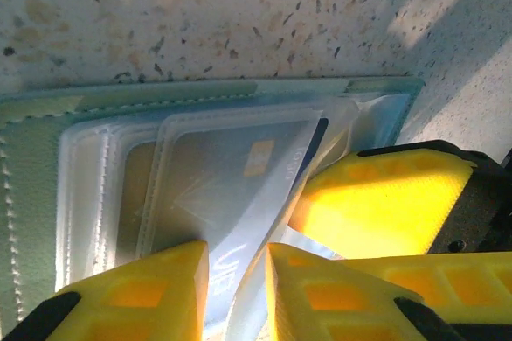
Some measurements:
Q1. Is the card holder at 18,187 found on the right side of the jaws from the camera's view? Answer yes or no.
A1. no

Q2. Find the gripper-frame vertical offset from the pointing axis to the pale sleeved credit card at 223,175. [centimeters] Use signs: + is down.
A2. -2.1

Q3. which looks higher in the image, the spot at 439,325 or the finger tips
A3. the finger tips

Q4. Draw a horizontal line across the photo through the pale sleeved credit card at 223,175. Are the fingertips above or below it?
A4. below

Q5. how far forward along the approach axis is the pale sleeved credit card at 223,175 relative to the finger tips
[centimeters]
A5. 1.1

